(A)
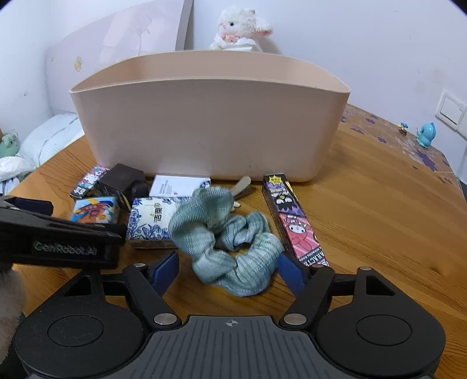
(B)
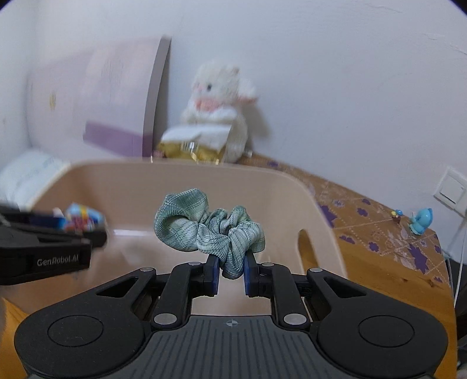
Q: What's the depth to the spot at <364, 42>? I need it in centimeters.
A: 32.4
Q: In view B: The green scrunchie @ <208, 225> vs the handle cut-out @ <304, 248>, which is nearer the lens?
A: green scrunchie
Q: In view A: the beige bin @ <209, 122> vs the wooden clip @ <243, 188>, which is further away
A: wooden clip
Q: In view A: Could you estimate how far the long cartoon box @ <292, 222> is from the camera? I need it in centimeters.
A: 18.0
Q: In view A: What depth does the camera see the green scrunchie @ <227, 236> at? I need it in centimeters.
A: 16.8
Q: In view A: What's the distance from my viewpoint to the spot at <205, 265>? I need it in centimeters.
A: 14.5
